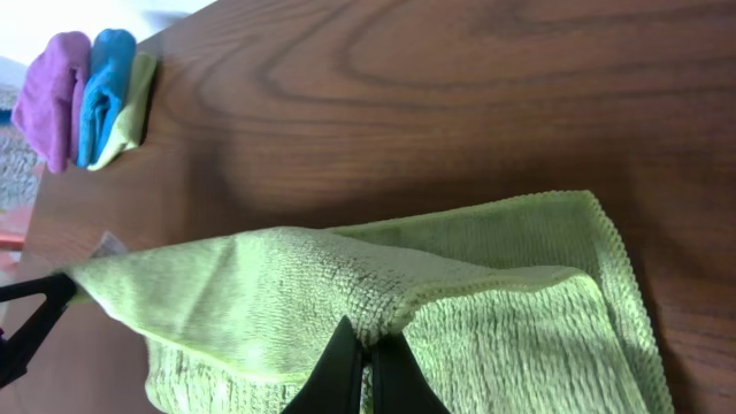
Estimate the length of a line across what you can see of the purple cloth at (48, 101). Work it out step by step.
True size ≈ 15.1 cm
Endpoints: (41, 156), (58, 34)
Size in the image = √((58 − 41)² + (156 − 34)²) = 123 px
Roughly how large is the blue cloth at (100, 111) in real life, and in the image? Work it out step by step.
True size ≈ 17.2 cm
Endpoints: (90, 164), (117, 30)
Size in the image = √((117 − 90)² + (164 − 30)²) = 137 px
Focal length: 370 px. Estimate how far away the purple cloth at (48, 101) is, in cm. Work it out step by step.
Distance = focal length × true size / size in the image = 370 × 15.1 / 123 = 45.4 cm
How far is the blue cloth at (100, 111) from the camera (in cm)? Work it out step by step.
Distance = focal length × true size / size in the image = 370 × 17.2 / 137 = 46.5 cm
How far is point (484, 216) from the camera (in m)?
0.166
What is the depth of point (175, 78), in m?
0.416
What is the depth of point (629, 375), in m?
0.124
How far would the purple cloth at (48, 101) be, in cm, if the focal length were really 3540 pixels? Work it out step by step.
Distance = focal length × true size / size in the image = 3540 × 15.1 / 123 = 434.6 cm
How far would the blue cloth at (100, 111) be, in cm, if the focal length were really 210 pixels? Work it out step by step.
Distance = focal length × true size / size in the image = 210 × 17.2 / 137 = 26.4 cm
